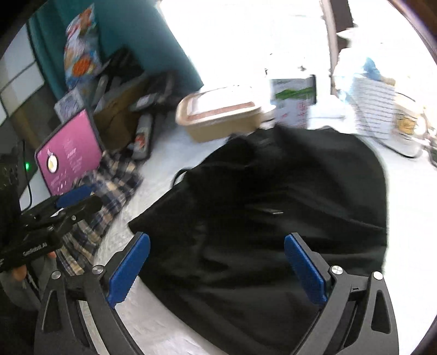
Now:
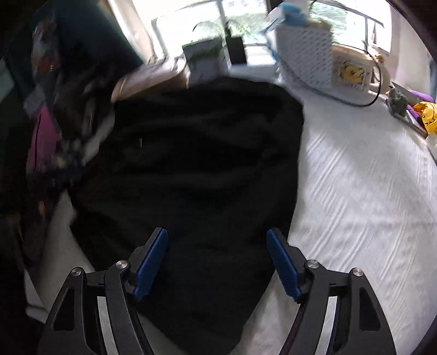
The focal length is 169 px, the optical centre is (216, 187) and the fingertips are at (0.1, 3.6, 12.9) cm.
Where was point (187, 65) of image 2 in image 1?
[273, 101]
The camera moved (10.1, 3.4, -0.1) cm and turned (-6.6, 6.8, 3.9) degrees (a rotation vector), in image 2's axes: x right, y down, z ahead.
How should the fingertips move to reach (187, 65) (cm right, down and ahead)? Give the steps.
Match in image 1: (273, 101)
Lens distortion: too large to triangulate
Estimated depth ≈ 22.2 cm
Right of the camera ≈ -4.8 cm
Down from the camera ≈ -20.2 cm
From the fingertips = (right, down, depth) - fingertips = (-4.8, -20.2, 22.2) - (0.1, 3.6, 12.9) = (-4.9, -23.8, 9.3) cm
Between the fingers? no
